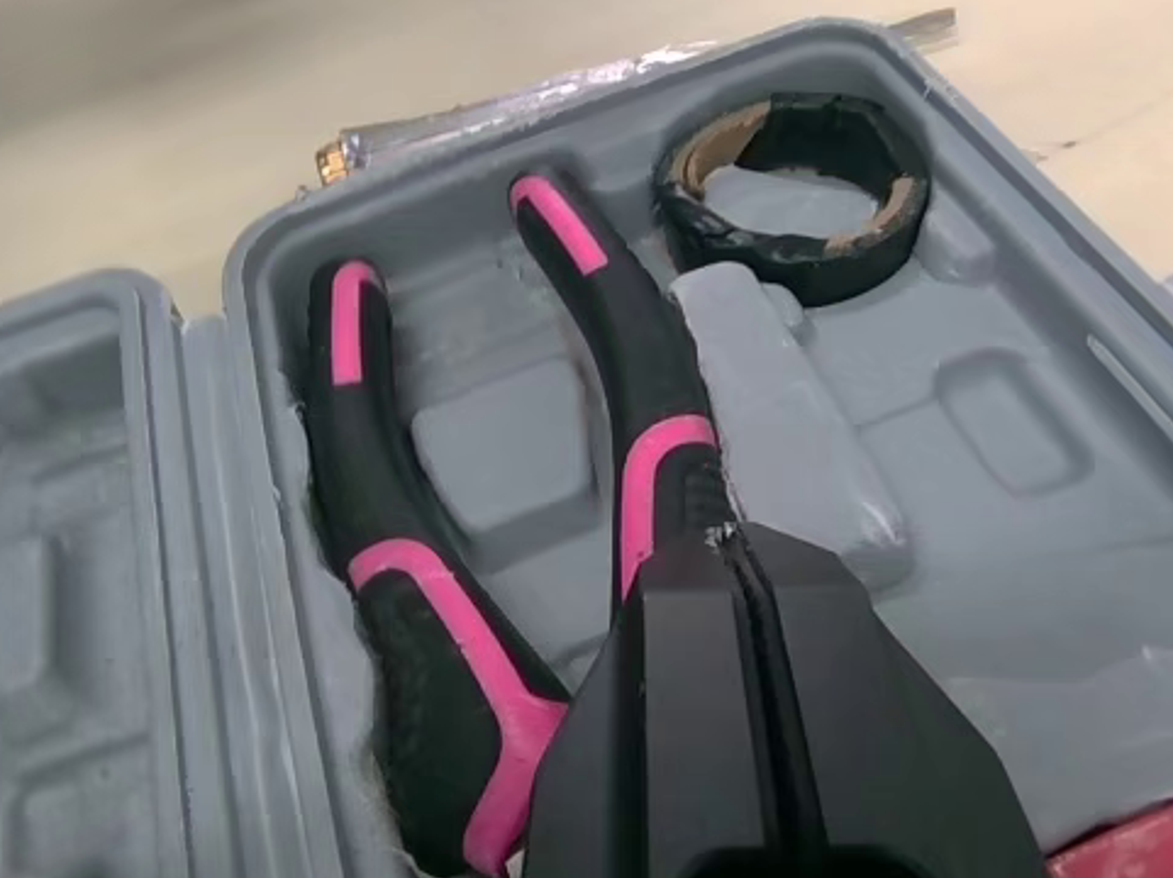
1. Measured horizontally, which side edge of the photo is a shorter distance from the black tape roll: right or left?
Right.
2. Where would you grab the black tape roll, its left or right side, to pull it in toward the middle of the image?
Left.
